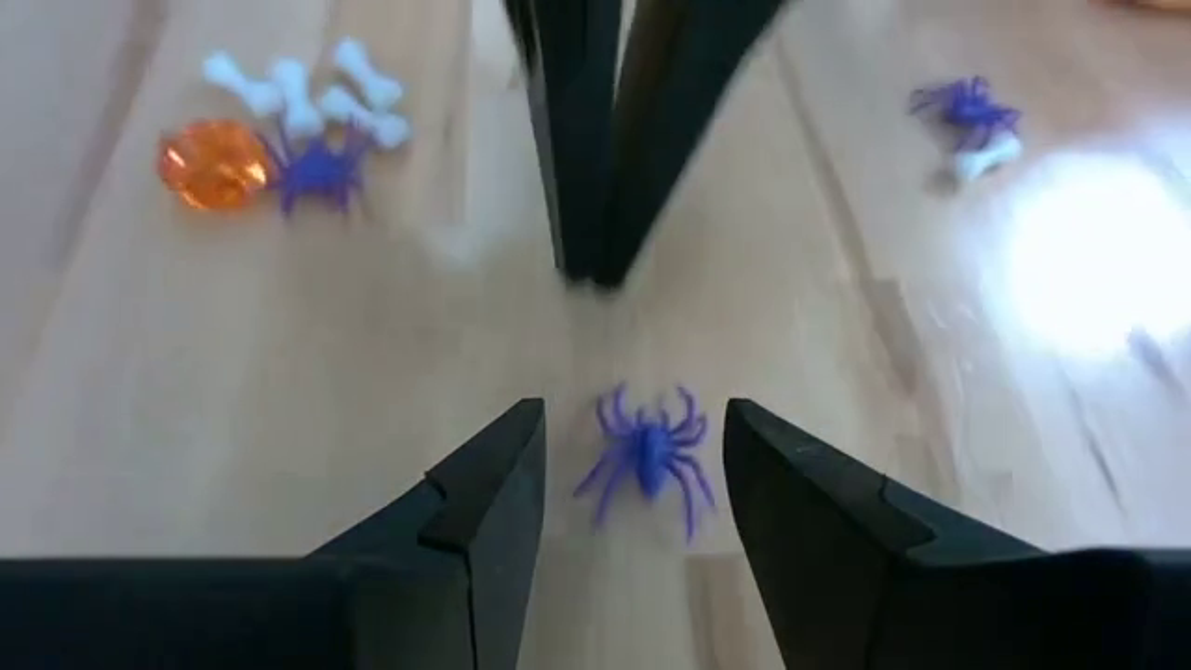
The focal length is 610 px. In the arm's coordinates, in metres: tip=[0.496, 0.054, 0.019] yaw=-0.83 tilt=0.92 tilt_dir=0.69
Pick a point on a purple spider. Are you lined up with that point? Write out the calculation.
Purple spider: at (644, 449)
Spot straight below the gripper: (634, 467)
Offset right in the image ≈ 0.003 m
Offset up in the image ≈ 0.004 m
Image right, in the arm's axes = (cos(yaw), sin(yaw)) = (cos(-0.83), sin(-0.83)) = (0.675, -0.738)
Image up, in the arm's axes = (-sin(yaw), cos(yaw)) = (0.738, 0.675)
Move = offset right × image right + offset up × image up = 0.003 × (0.675, -0.738) + 0.004 × (0.738, 0.675) = (0.005, 0.000) m
Target = tip + move = (0.496, 0.054) + (0.005, 0.000) = (0.501, 0.054) m
Length of the move = √(0.005² + 0.000²) = 0.005 m
Lined up (within 0.02 m)? 0.005 < 0.02, so yes
